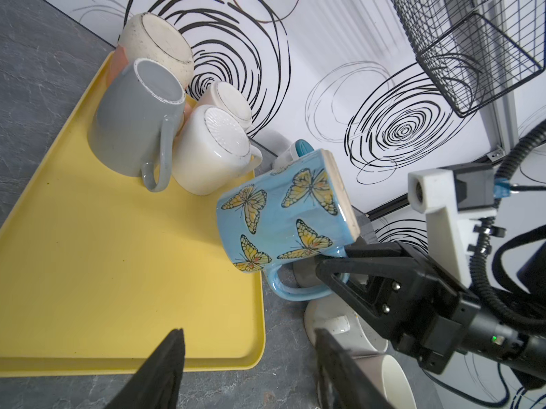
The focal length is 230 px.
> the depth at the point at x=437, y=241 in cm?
Approximately 20.4 cm.
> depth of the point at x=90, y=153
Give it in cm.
It's 23.4 cm away.
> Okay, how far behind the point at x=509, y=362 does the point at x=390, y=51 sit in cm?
About 27.8 cm further away.
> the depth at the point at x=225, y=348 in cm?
The camera is 25.4 cm from the point at x=225, y=348.
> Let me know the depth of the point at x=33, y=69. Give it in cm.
Estimated at 22.8 cm.
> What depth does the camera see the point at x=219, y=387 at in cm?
23.3 cm, roughly.
